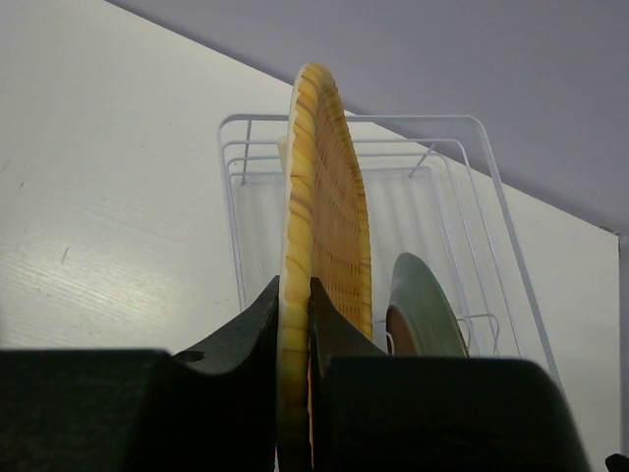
[request] Please verify whether the lens is less than 93 cm from point 293,58. Reply YES or NO.
[reply] YES
[request] What distance is point 305,209 from the camera at in centimeters? Tell me briefly.
[reply] Estimated at 12.5 cm.
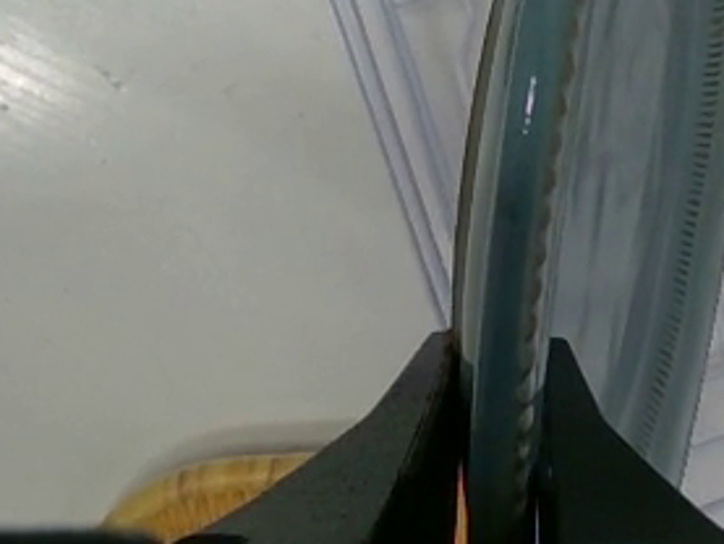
[request] Please verify whether the lens is less than 20 cm from point 286,252. Reply YES or NO.
[reply] NO
[request] What distance is point 265,14 from the camera at in centimeters? Tell me briefly.
[reply] Estimated at 34.1 cm.
